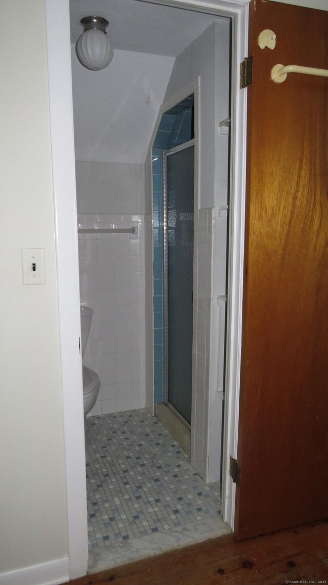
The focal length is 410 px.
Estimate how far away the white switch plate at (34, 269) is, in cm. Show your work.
Edges: (32, 248), (34, 285)
Physical size ≈ 11.9 cm
Size in pixels = √((34 - 32)² + (285 - 248)²) = 37 px
Distance from the camera = focal length · physical size / size in pixels = 410 · 11.9 / 37 = 131.9 cm
